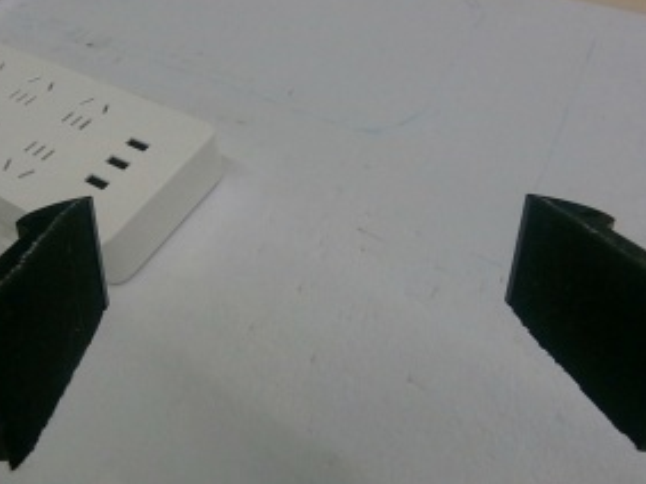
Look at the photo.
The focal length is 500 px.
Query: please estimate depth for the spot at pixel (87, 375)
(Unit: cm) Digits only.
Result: 18.8
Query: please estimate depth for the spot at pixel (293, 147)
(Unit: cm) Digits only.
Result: 27.3
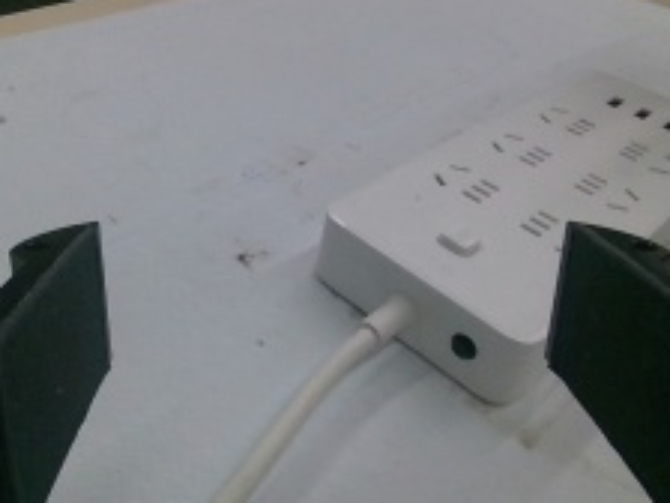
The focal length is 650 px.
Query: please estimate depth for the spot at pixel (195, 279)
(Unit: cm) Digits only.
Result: 24.0
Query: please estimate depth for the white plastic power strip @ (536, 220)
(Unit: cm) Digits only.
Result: 24.7
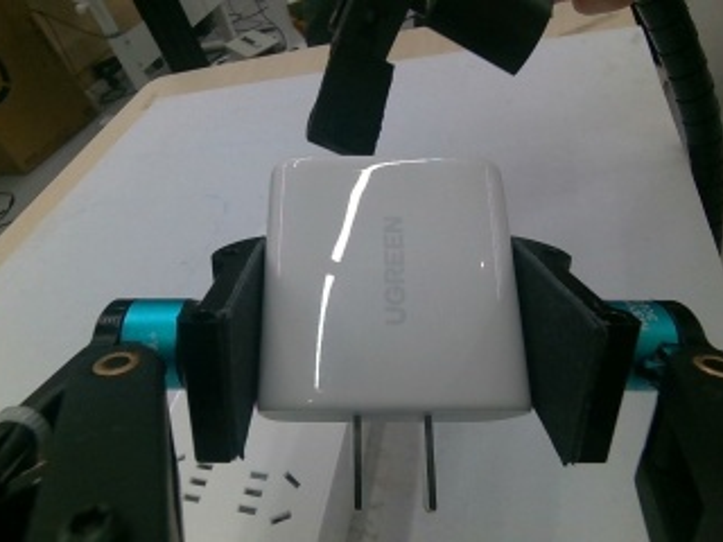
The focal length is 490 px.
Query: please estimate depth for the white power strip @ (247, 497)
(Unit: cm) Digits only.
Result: 18.5
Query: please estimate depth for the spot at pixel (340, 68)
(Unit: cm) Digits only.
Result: 16.5
